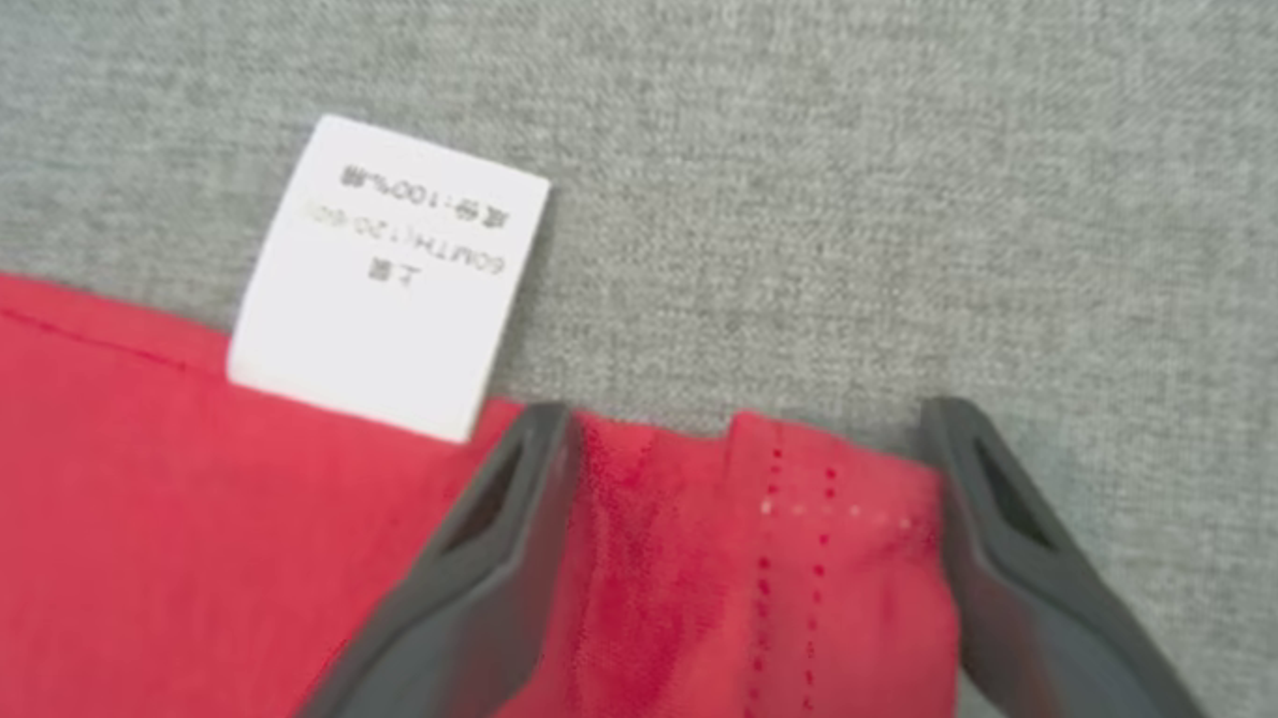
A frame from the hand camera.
In reality, the white label is 2.7cm wide.
The distance between the lens and the white label is 10.0cm.
